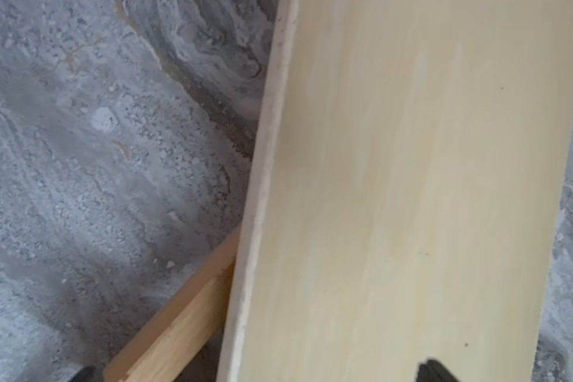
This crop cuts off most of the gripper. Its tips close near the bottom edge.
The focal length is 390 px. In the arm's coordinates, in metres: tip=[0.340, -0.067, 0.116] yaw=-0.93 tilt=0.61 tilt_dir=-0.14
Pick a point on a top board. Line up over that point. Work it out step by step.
Top board: pixel (394, 259)
Going straight down, the gripper lands at: (189, 289)
Offset right in the image ≈ 0.087 m
Offset up in the image ≈ 0.005 m
Image right, in the arm's axes = (cos(yaw), sin(yaw)) = (cos(-0.93), sin(-0.93)) = (0.598, -0.802)
Image up, in the arm's axes = (-sin(yaw), cos(yaw)) = (0.802, 0.598)
Move = offset right · image right + offset up · image up = 0.087 · (0.598, -0.802) + 0.005 · (0.802, 0.598) = (0.056, -0.067) m
New position = tip + move = (0.340, -0.067) + (0.056, -0.067) = (0.396, -0.134) m
Length of the move = √(0.056² + (-0.067)²) = 0.087 m
Lined up before the move (within 0.02 m)? 0.087 ≥ 0.02, so no
